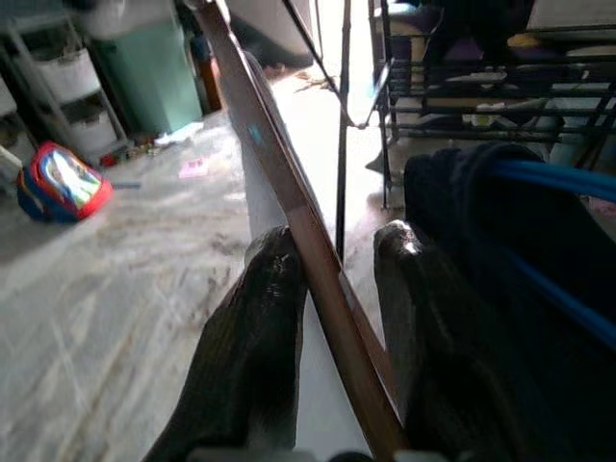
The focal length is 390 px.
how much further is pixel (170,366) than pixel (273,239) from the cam 0.922 m.
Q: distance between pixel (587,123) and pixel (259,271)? 1.421 m.
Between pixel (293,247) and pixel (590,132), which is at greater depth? Pixel (590,132).
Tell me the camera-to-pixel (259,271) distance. 0.073 m.
